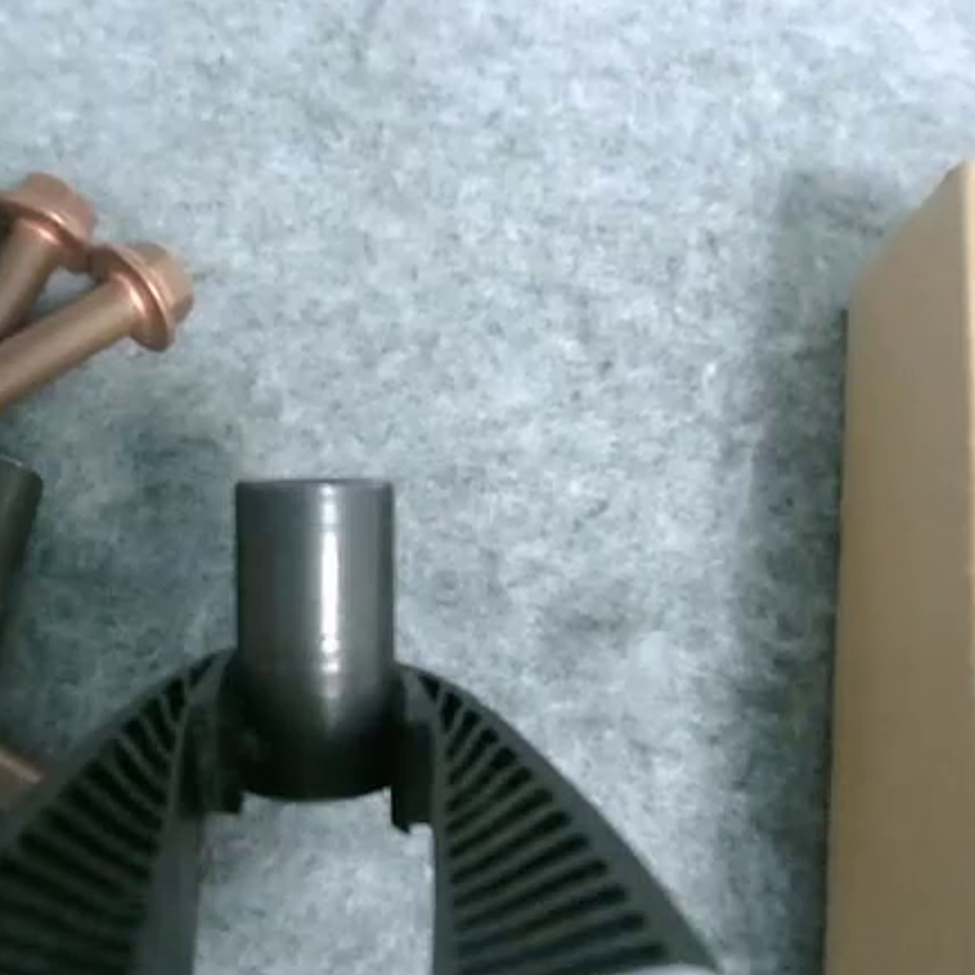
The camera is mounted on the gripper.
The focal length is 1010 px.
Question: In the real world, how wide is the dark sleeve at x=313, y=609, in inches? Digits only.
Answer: 0.7

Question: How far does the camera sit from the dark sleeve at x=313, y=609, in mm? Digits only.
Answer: 114

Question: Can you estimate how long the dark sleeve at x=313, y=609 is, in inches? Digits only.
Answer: 1.4

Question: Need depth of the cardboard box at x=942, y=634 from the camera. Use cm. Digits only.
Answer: 14.8

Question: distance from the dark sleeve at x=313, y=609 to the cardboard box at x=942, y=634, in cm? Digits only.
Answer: 9.6

